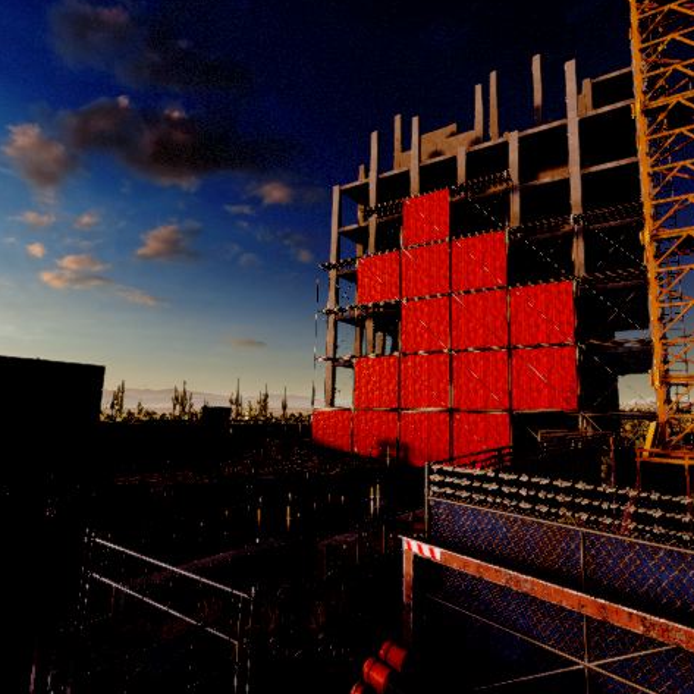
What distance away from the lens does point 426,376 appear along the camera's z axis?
1280 inches

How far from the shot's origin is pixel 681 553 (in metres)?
3.56

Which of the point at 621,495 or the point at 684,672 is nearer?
the point at 684,672

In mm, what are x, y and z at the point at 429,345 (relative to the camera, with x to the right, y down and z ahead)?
(6003, -154, 32691)

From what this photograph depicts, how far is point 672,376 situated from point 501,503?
13.7 m

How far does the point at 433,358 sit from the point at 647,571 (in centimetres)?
2886

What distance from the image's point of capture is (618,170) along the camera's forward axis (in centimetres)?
2956

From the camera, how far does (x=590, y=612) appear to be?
12.3 ft

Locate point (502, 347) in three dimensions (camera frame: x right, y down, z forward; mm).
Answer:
(10178, -45, 29553)

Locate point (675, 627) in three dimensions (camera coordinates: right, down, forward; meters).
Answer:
(2.38, 2.01, 3.25)

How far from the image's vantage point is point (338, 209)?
42058 mm

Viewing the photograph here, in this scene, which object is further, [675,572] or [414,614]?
[414,614]

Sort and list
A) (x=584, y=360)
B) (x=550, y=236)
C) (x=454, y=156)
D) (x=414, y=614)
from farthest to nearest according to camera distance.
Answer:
(x=454, y=156) → (x=550, y=236) → (x=584, y=360) → (x=414, y=614)

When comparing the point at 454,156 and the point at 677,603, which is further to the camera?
the point at 454,156

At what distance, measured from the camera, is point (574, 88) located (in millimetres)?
30894

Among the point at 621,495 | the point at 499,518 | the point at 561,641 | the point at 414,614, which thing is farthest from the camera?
the point at 621,495

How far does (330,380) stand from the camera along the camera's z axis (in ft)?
122

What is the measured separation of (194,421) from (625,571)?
98.8 feet

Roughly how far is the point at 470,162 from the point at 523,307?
14.5 meters

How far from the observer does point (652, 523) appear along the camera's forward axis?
9.18m

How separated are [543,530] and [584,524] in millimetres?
431

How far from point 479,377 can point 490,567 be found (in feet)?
87.5

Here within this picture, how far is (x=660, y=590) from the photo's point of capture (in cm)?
365
